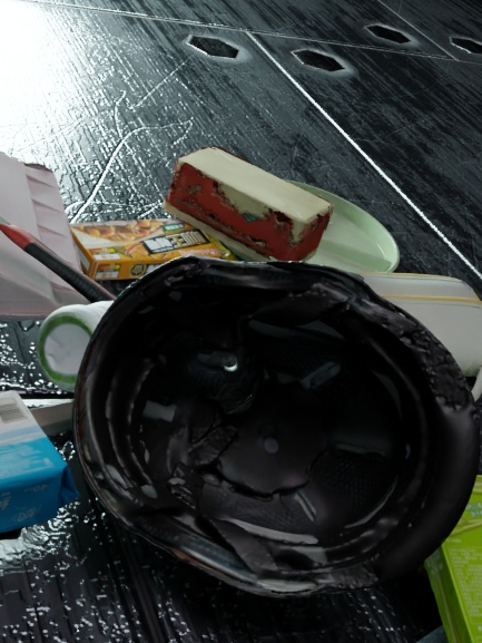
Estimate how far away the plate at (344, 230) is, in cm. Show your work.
Edge pixels: (223, 242), (399, 263)
Physical size: about 20.7 cm
Size in the image = sqrt((399 - 223)^2 + (263 - 242)^2) = 177 px
Focal length: about 1020 px
Distance from the camera = focal length * physical size / size in the image = 1020 * 20.7 / 177 = 119.3 cm
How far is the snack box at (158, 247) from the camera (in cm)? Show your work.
Edge pixels: (82, 260), (231, 252)
Physical size: about 15.8 cm
Size in the image = sqrt((231 - 82)^2 + (260 - 252)^2) = 149 px
Distance from the camera = focal length * physical size / size in the image = 1020 * 15.8 / 149 = 108.2 cm
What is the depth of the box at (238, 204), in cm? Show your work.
Edge pixels: (174, 168), (320, 240)
Physical size: about 17.8 cm
Size in the image = sqrt((320 - 174)^2 + (240 - 168)^2) = 163 px
Distance from the camera = focal length * physical size / size in the image = 1020 * 17.8 / 163 = 111.4 cm
